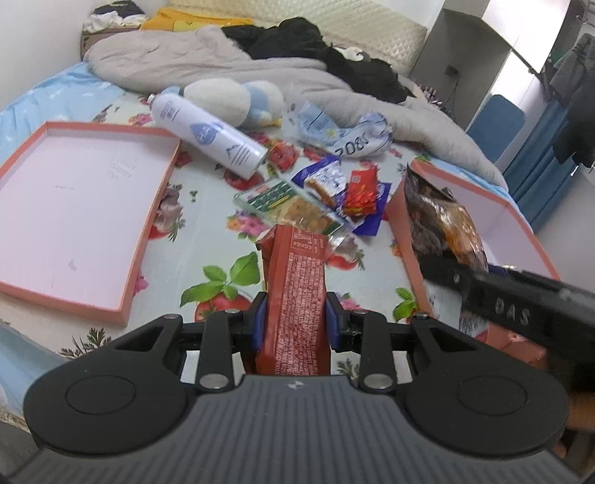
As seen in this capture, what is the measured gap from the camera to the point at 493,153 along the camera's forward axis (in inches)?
56.87

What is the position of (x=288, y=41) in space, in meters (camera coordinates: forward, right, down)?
(0.809, -0.034, -0.680)

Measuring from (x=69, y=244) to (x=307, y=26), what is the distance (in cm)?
116.7

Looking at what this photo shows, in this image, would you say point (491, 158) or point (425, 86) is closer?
point (491, 158)

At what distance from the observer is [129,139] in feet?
1.342

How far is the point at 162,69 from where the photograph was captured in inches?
21.24

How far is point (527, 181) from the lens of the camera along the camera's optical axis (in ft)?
5.690

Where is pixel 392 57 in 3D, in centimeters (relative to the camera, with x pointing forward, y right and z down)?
(162.1, 68.3, -127.3)

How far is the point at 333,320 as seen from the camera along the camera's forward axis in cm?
11.5

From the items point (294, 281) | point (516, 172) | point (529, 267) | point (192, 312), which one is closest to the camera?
point (294, 281)

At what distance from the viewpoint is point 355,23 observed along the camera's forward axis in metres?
1.444

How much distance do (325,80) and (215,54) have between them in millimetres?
376

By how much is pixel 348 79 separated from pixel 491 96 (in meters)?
1.403

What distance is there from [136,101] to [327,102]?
1.544 feet

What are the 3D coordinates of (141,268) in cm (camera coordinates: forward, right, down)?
(27.1, -17.3, 3.9)

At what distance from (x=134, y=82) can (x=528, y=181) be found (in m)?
2.660

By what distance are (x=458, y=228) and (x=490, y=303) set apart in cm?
8.3

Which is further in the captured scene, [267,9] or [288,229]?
[267,9]

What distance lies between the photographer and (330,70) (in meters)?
0.816

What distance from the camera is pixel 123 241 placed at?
11.16 inches

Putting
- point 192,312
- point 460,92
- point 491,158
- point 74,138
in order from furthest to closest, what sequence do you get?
1. point 460,92
2. point 491,158
3. point 74,138
4. point 192,312

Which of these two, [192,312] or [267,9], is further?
[267,9]

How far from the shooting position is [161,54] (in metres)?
0.678
